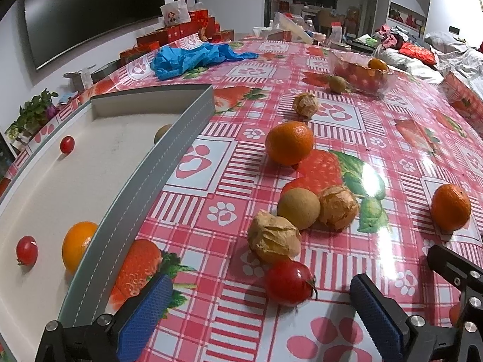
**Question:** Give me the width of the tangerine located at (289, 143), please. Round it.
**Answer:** The tangerine located at (289, 143): about 4 cm.

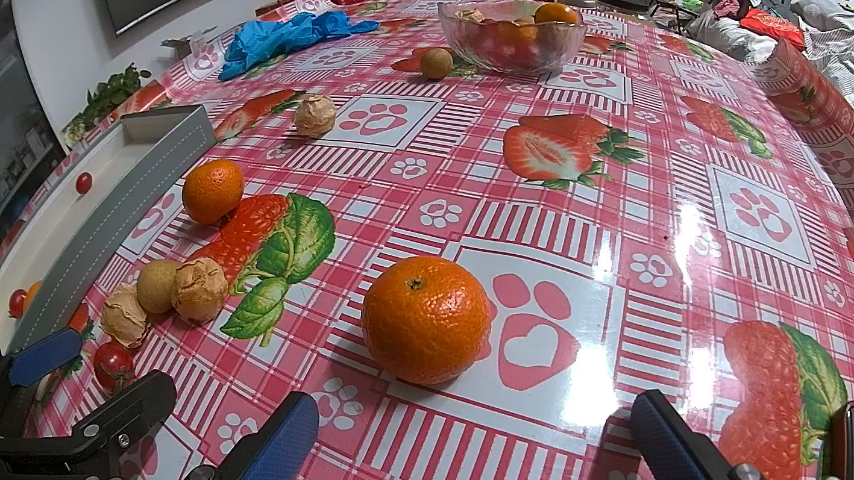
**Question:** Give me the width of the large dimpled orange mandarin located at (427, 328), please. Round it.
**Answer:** The large dimpled orange mandarin located at (427, 328): about 4 cm.

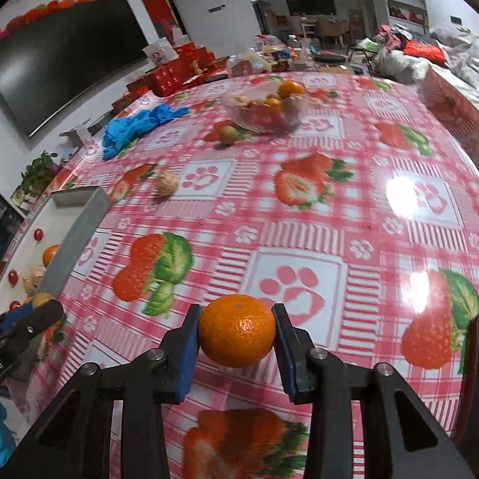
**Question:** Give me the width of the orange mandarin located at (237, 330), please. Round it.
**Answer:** The orange mandarin located at (237, 330): about 4 cm.

